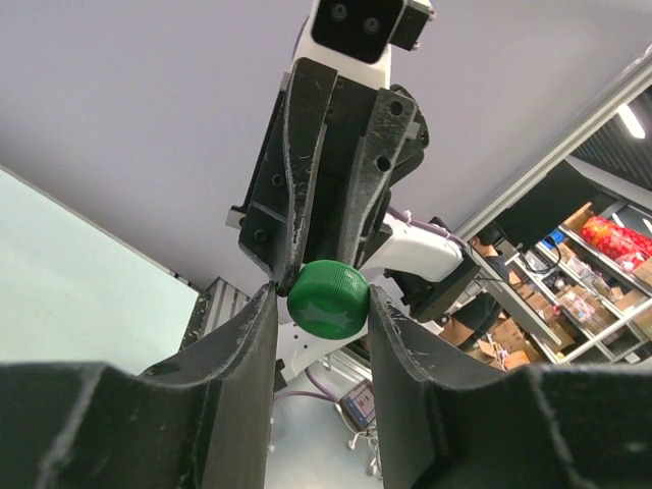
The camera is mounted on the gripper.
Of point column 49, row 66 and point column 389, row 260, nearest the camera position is point column 389, row 260.
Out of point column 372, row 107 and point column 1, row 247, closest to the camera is point column 372, row 107.
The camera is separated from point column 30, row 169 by 69 centimetres.
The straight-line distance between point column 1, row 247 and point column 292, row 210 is 55 centimetres.
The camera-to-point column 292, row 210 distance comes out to 16 centimetres.
